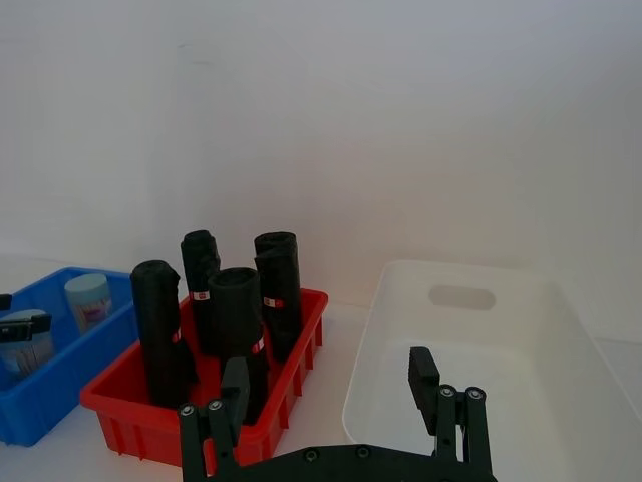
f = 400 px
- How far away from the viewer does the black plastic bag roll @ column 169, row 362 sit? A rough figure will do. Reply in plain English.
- The camera is 15in from the black plastic bag roll @ column 169, row 362.
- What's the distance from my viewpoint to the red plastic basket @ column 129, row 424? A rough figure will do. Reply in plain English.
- It's roughly 13in from the lens.
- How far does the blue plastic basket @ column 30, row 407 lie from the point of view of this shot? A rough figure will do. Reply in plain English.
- Estimated at 15in.
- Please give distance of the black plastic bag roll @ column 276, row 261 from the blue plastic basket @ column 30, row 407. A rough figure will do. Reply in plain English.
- About 11in, straight-line.
